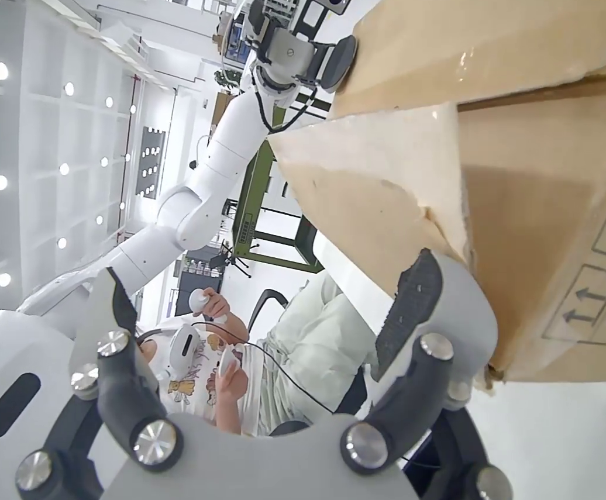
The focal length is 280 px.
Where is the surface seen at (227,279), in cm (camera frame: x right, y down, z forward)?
(-142.9, 54.3, 500.9)

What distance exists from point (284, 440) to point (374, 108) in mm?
260

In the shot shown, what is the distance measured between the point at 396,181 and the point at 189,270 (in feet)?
17.968

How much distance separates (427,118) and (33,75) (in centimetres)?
565.3

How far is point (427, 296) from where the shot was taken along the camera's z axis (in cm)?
8.4

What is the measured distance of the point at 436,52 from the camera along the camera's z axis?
0.178 meters

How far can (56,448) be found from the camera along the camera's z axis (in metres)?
0.054

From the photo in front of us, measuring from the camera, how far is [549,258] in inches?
4.15

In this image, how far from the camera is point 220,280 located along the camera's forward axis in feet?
16.493

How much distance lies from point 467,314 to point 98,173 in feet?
22.402

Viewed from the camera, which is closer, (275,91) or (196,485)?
(196,485)

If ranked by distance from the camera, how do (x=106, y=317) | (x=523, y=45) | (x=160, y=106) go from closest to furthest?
(x=106, y=317)
(x=523, y=45)
(x=160, y=106)

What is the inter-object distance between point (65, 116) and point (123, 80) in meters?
1.883

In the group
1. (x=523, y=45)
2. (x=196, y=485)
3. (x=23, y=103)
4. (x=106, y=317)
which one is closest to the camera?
(x=196, y=485)

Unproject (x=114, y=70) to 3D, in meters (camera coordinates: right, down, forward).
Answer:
(-3.754, -3.610, 4.985)

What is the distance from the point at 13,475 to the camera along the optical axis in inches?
7.21

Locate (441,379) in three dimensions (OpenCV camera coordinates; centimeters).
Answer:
(3.3, 3.1, 6.9)

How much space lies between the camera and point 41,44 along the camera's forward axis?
10.853ft

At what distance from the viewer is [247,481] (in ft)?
0.166

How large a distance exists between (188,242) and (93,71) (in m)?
6.238

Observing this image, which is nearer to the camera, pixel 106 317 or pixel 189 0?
pixel 106 317

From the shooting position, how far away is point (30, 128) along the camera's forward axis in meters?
3.498

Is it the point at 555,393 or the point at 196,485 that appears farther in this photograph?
the point at 555,393
